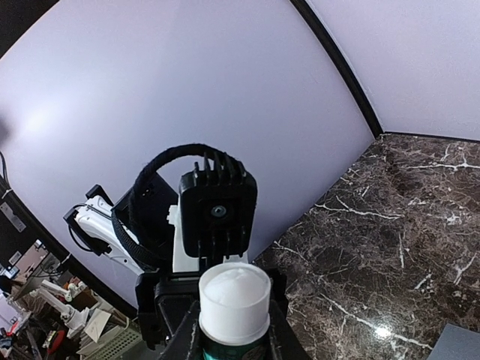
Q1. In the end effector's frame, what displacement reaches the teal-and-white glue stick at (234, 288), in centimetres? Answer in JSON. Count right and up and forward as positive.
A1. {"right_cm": 0.0, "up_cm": 2.7, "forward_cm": -1.1}

